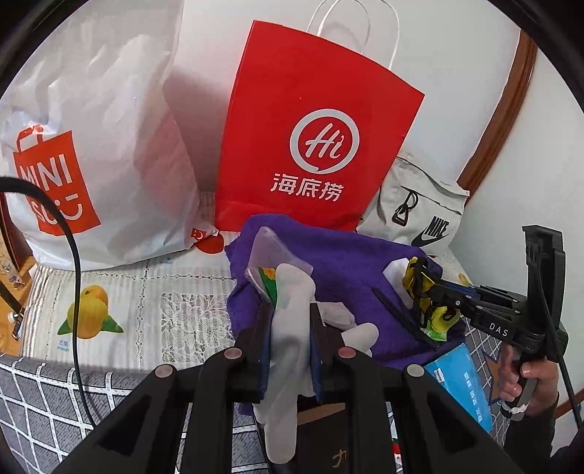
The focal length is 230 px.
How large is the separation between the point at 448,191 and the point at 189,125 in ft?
1.676

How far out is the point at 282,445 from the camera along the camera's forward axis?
0.259 ft

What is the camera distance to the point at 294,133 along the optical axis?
0.232 meters

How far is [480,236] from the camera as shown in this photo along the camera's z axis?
0.555 metres

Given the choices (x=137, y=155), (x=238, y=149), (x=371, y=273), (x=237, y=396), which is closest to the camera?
(x=237, y=396)

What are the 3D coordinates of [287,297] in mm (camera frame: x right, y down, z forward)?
(-2, 30, 111)

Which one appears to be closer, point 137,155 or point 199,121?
point 137,155

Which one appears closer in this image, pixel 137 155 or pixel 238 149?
pixel 137 155

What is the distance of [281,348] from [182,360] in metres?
0.144

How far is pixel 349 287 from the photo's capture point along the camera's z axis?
30.6cm

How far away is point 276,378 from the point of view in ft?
0.301

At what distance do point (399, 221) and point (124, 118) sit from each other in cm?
39.5

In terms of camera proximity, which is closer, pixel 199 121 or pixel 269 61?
pixel 269 61

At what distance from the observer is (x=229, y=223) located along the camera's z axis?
307 mm

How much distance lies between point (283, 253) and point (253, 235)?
4.6 centimetres

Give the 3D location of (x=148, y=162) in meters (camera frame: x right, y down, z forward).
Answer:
(-0.111, -0.060, 0.143)

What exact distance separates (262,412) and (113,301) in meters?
0.203

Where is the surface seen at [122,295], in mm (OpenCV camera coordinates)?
(-185, 61, 190)

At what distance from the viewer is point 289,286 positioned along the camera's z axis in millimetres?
122

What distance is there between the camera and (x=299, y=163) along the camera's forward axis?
26.0 centimetres

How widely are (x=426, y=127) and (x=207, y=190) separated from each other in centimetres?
51.0

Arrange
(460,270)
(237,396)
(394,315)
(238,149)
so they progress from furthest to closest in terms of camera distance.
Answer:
(460,270) → (394,315) → (238,149) → (237,396)

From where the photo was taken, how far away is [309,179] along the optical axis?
279 mm
